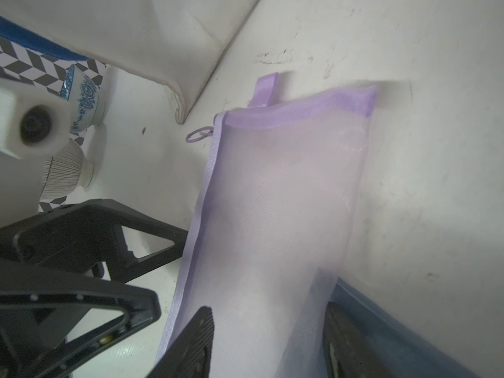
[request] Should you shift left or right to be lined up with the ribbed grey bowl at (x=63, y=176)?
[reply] left
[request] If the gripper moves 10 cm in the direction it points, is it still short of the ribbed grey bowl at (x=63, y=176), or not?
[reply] yes
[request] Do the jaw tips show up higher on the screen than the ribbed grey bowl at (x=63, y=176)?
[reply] no
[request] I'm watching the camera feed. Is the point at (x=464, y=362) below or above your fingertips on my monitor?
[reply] below
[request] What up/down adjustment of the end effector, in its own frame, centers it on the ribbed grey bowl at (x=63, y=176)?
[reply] 3.5 cm down
